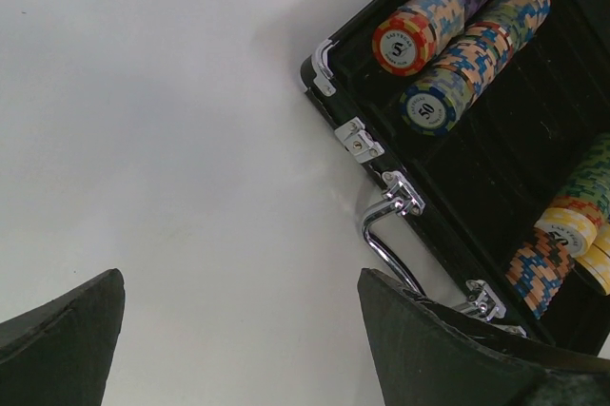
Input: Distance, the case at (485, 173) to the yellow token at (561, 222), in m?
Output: ~0.062 m
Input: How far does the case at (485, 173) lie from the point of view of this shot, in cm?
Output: ~30.8 cm
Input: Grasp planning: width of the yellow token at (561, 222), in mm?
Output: ~22 mm
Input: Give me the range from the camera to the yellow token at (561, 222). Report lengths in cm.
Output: ~29.4 cm
